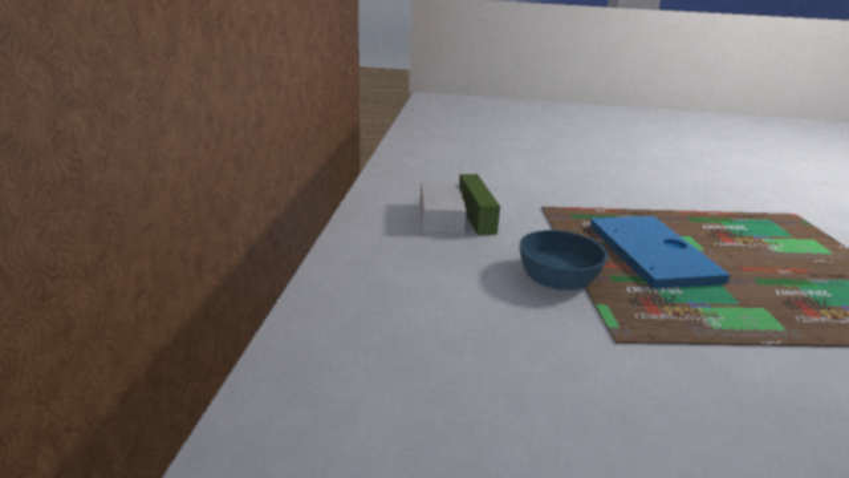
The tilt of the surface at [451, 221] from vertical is 0 deg.
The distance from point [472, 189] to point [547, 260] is 14.5 centimetres.
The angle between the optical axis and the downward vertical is 63 deg.
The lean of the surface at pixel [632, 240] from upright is 90 deg.
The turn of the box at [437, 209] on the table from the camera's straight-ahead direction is 4 deg.
